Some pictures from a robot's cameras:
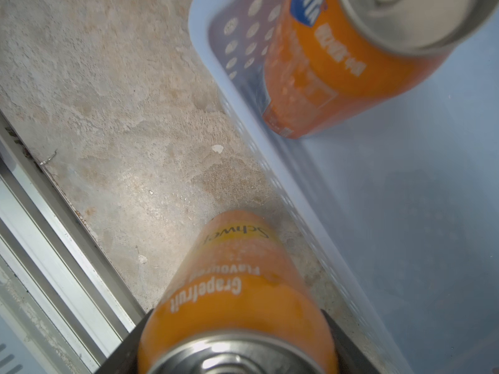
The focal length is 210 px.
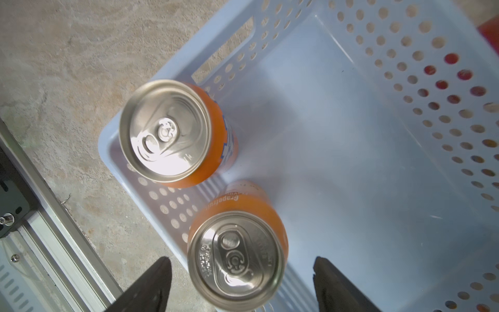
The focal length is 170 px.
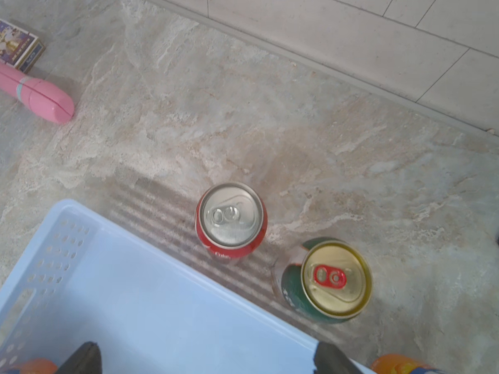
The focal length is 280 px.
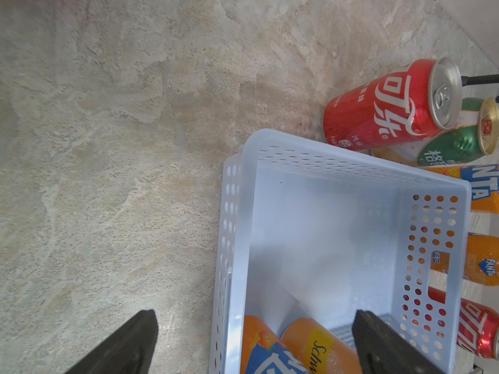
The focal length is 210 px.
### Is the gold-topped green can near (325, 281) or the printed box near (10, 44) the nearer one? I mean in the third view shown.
the gold-topped green can

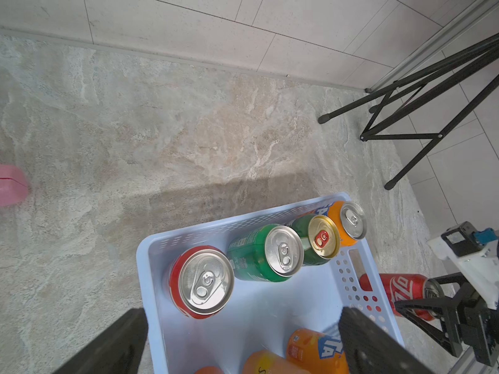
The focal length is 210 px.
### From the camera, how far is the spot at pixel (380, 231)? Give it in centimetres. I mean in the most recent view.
50.1 centimeters

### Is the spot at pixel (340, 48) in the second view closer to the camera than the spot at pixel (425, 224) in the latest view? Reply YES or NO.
YES

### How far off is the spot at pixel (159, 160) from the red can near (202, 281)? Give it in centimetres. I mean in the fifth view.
20.1 centimeters

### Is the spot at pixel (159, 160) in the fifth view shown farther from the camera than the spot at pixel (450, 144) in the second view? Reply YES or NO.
YES

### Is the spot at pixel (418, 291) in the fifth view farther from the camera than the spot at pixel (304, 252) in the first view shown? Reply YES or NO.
YES

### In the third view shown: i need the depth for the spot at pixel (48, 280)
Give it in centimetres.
27.3 centimeters

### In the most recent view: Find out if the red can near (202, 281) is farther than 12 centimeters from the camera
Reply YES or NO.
YES

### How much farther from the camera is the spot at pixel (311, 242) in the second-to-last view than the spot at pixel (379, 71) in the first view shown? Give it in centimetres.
17.8 centimeters

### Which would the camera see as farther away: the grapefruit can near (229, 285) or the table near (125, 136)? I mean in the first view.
the table

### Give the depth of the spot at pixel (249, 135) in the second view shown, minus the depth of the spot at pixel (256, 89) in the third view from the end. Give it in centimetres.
-20.3 centimeters

